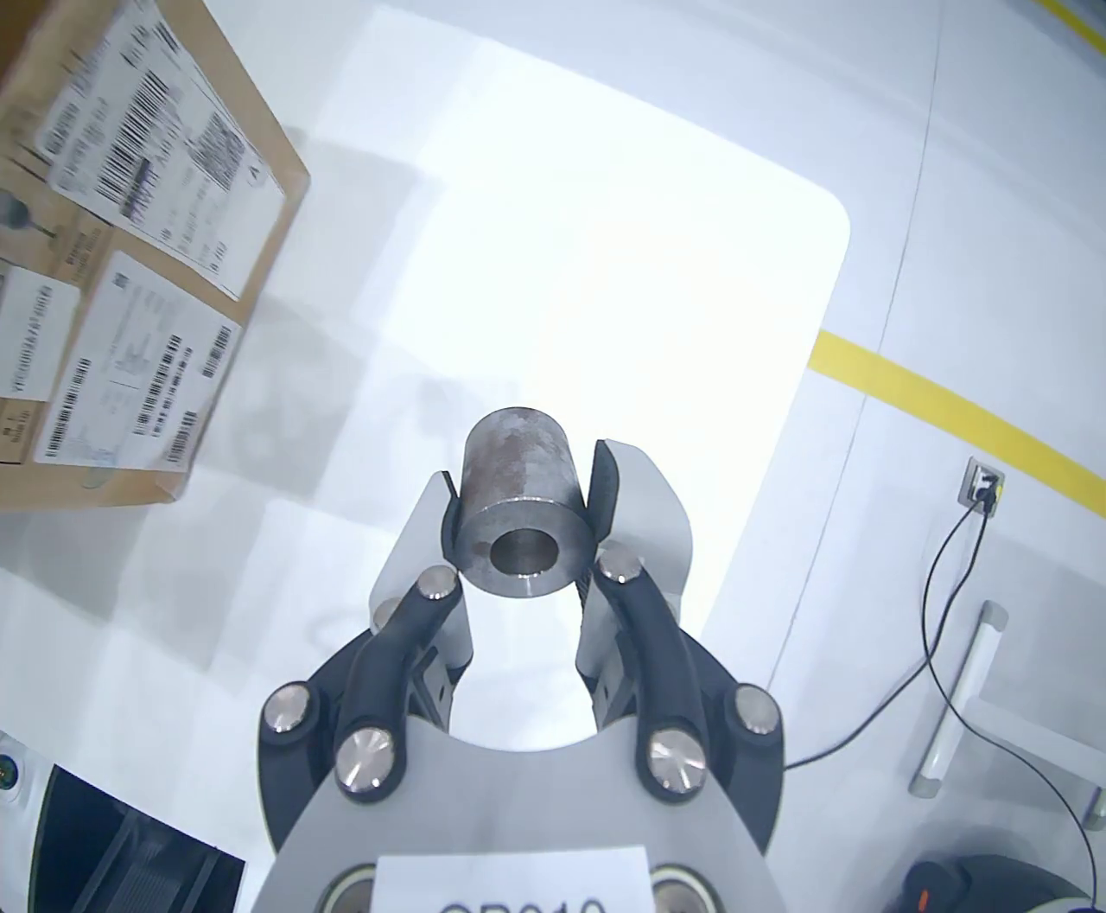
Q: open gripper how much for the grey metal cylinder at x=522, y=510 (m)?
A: 0.033 m
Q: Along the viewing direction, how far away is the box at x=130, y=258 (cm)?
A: I'd estimate 17.6 cm.
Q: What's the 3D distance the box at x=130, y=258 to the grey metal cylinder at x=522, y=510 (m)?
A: It comes to 0.223 m.
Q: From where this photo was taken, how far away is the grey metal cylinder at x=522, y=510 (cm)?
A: 10.1 cm.
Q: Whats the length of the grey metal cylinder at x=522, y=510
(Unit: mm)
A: That's around 52 mm.
